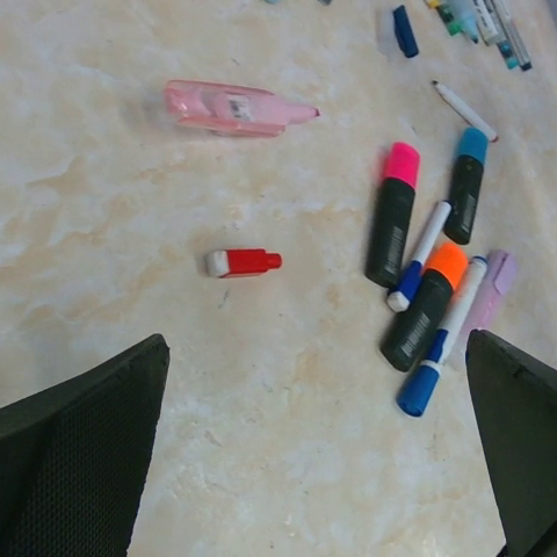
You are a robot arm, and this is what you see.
**Question:** Could you tell me how far to the left or right the pink cap at (x=403, y=159) is from the fingers, in centimetres? Return JSON. Positive means left.
**Answer:** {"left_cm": -6}

**Question:** Could you tell me how far to the left or right the thin white pen at (x=450, y=98) is from the fingers, in centimetres? Return JSON. Count left as positive.
**Answer:** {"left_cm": -11}

**Question:** Could you tell me how far to the left or right the pink highlighter at (x=228, y=109) is from the fingers, in centimetres? Return JSON. Positive means left.
**Answer:** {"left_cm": 5}

**Question:** how far ahead along the gripper direction is the pink highlighter at (x=228, y=109)
Answer in centimetres. Return JSON.
**Answer:** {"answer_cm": 16}

